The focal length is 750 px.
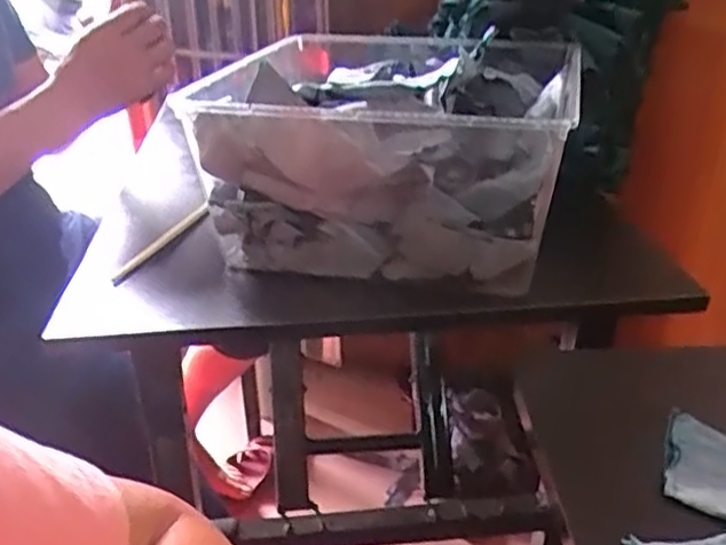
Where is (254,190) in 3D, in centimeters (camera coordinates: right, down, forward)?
(-8.3, -6.2, 56.9)

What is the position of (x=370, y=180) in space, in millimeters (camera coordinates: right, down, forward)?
(5, -67, 546)

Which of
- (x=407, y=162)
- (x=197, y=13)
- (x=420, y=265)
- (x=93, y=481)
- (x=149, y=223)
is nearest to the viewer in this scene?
(x=93, y=481)

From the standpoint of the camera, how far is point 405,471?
4.893ft

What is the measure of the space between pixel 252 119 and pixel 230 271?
13.9cm

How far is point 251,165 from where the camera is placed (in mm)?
566

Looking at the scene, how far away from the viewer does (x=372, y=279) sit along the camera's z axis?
0.589 m

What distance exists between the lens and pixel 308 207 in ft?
1.885

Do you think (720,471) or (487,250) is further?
(487,250)

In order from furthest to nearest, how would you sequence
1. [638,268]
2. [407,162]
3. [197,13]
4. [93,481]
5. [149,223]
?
[197,13]
[638,268]
[149,223]
[407,162]
[93,481]

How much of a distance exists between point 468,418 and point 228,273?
894 mm

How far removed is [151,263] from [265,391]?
0.936 meters

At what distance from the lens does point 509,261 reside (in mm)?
562

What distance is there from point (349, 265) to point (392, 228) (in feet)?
0.154

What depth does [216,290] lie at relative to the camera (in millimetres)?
626

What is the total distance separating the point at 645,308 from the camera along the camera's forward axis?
23.43 inches

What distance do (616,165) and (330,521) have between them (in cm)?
44.9

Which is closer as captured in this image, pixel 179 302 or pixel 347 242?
pixel 347 242

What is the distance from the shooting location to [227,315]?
2.037 feet

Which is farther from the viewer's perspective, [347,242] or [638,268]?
[638,268]

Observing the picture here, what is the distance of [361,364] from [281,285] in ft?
3.742

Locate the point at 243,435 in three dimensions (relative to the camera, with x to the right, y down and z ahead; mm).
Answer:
(-246, 335, 1533)

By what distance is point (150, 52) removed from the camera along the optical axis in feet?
2.384
